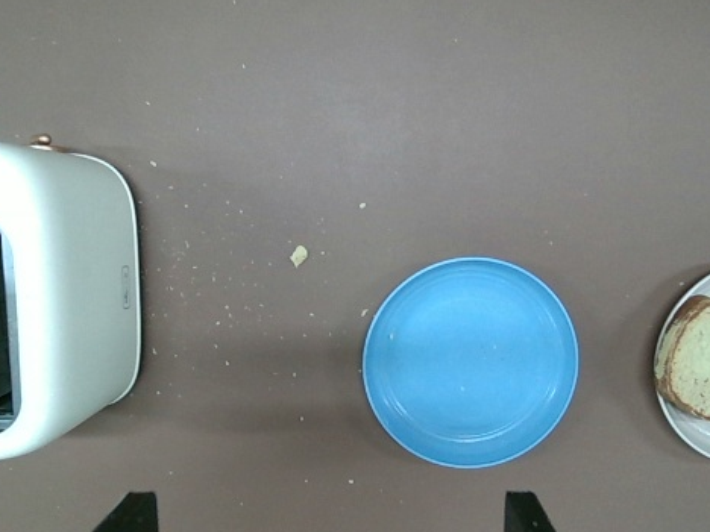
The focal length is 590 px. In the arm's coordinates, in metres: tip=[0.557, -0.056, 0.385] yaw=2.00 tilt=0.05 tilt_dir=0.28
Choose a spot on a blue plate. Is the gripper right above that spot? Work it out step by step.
Blue plate: pixel (471, 361)
Spot straight below the gripper: (362, 292)
Offset right in the image ≈ 0.100 m
Offset up in the image ≈ -0.067 m
Image right, in the arm's axes = (cos(yaw), sin(yaw)) = (cos(2.00), sin(2.00)) = (-0.416, 0.909)
Image up, in the arm's axes = (-sin(yaw), cos(yaw)) = (-0.909, -0.416)
Move = offset right × image right + offset up × image up = 0.100 × (-0.416, 0.909) + (-0.067) × (-0.909, -0.416) = (0.019, 0.119) m
New position = tip + move = (0.557, -0.056) + (0.019, 0.119) = (0.576, 0.063) m
Distance to move = √(0.019² + 0.119²) = 0.121 m
Lined up (within 0.02 m)? 0.121 ≥ 0.02, so no
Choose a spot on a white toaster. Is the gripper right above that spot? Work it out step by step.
White toaster: pixel (55, 299)
Spot straight below the gripper: (362, 292)
Offset right in the image ≈ -0.208 m
Offset up in the image ≈ 0.022 m
Image right, in the arm's axes = (cos(yaw), sin(yaw)) = (cos(2.00), sin(2.00)) = (-0.416, 0.909)
Image up, in the arm's axes = (-sin(yaw), cos(yaw)) = (-0.909, -0.416)
Move = offset right × image right + offset up × image up = -0.208 × (-0.416, 0.909) + 0.022 × (-0.909, -0.416) = (0.067, -0.198) m
New position = tip + move = (0.557, -0.056) + (0.067, -0.198) = (0.624, -0.254) m
Distance to move = √(0.067² + (-0.198)²) = 0.209 m
Lined up (within 0.02 m)? 0.209 ≥ 0.02, so no
